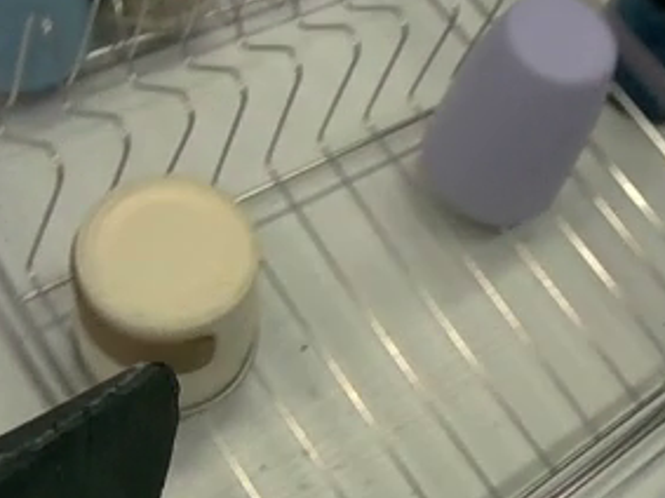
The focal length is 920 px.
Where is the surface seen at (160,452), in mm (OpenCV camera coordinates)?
(-27, 32, 151)

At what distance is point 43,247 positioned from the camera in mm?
462

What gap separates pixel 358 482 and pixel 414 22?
0.930 feet

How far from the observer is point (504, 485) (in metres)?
0.434

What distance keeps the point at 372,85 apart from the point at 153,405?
1.336 feet

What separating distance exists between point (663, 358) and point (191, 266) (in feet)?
0.887

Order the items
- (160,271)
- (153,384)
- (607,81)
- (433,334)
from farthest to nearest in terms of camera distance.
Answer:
(433,334), (607,81), (160,271), (153,384)

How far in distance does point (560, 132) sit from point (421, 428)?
15.6cm

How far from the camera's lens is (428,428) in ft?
1.454

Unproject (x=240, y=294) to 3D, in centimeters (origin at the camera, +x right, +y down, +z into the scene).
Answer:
(-3.2, 1.7, 34.3)

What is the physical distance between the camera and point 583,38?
1.292 ft

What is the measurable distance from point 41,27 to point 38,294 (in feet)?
0.398

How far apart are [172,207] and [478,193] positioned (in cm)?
16.9

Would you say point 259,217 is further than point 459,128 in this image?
Yes

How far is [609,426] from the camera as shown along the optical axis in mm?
449

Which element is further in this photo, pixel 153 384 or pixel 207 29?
pixel 207 29

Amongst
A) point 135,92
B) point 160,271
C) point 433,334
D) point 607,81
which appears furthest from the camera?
point 135,92

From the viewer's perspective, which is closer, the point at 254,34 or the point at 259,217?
the point at 259,217

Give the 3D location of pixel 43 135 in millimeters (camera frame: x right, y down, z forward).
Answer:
(-143, -57, 490)

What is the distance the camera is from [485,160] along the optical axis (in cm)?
43.6

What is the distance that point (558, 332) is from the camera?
476mm

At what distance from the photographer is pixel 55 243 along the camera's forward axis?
0.464 m

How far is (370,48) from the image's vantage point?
54.7 centimetres
